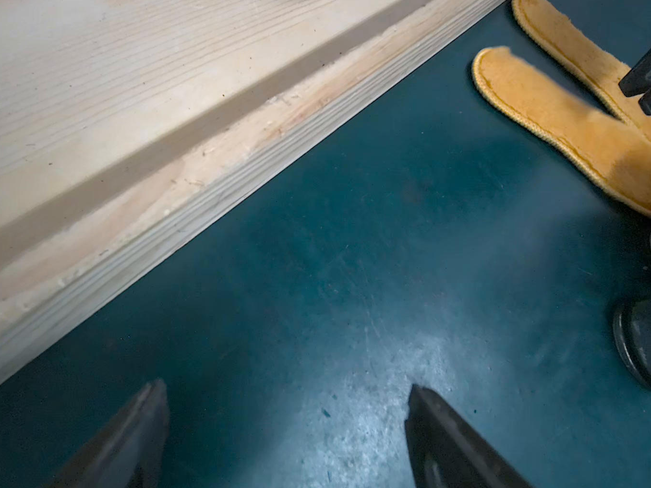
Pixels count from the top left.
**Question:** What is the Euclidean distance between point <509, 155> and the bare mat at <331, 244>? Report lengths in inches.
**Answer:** Straight line: 6.7 in.

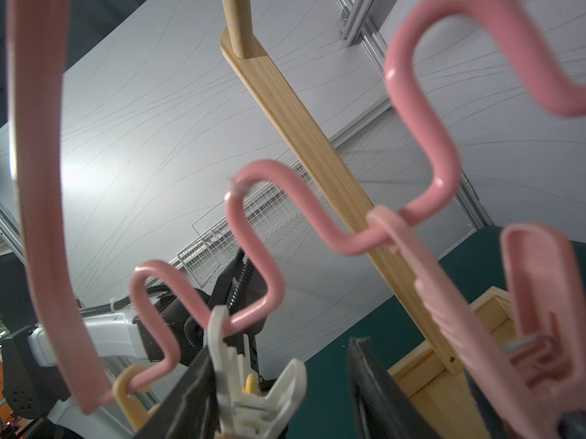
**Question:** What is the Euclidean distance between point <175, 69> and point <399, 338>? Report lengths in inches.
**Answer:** Straight line: 31.0 in.

